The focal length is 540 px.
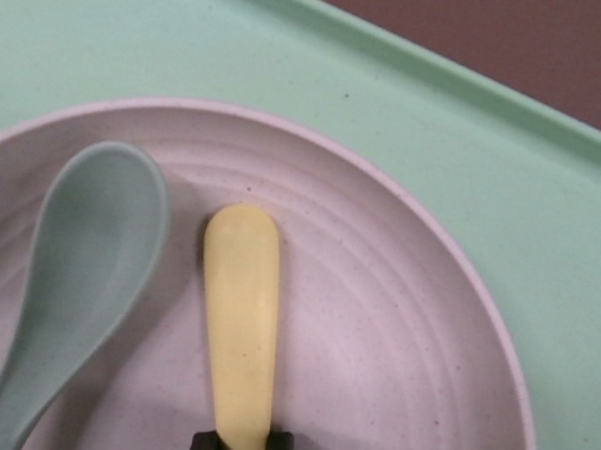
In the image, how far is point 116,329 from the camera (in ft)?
0.480

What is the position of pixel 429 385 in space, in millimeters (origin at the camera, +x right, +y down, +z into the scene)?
(39, 48, 160)

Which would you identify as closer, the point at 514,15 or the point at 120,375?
the point at 120,375

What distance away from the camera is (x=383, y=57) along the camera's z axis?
0.172 meters

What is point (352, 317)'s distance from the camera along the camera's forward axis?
0.536 feet

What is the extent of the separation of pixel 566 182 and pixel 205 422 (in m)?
0.134

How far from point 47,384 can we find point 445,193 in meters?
0.129

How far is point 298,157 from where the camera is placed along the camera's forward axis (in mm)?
151

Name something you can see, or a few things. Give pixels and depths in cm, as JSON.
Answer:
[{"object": "plate", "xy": [387, 350], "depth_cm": 16.2}, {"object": "fork", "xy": [242, 295], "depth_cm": 15.3}, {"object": "spoon", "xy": [95, 252], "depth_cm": 14.9}]

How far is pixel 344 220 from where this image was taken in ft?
0.527

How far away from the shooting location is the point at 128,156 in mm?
144

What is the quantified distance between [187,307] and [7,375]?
52 millimetres

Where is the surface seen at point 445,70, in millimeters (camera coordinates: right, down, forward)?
(43, -46, 167)

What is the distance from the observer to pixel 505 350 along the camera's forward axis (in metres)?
0.139

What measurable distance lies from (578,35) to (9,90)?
182 millimetres

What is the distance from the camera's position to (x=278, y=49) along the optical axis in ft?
0.574

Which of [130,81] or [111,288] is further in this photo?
[130,81]
